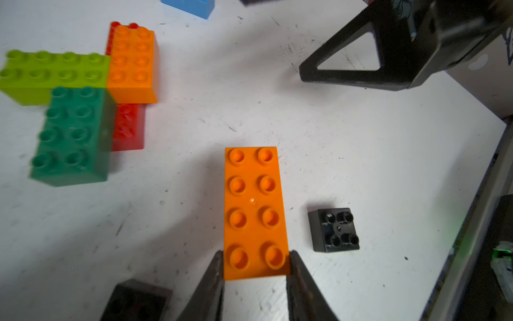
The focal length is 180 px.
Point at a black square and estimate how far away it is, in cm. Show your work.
Location: (334, 230)
Endpoints: (310, 232), (354, 228)
Span in pixels = √((354 − 310)² + (232 − 228)²) = 44 px
Actual span ≈ 3.7 cm
Distance = focal length × actual span / span in pixels = 180 × 3.7 / 44 = 15.1 cm
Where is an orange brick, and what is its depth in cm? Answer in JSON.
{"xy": [254, 211], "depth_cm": 9.2}
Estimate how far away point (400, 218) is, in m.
0.188
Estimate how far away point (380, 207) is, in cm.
18.8
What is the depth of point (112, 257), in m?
0.129
